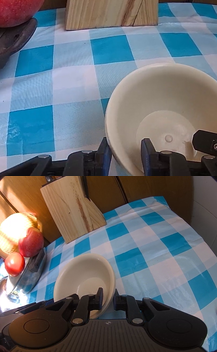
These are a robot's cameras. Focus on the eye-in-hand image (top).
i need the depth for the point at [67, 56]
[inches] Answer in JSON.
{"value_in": 11}
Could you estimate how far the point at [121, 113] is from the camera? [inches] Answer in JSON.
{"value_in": 6}
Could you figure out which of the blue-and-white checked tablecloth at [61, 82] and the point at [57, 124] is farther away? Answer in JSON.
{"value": "blue-and-white checked tablecloth at [61, 82]"}
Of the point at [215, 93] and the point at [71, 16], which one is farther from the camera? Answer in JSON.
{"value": "point at [71, 16]"}
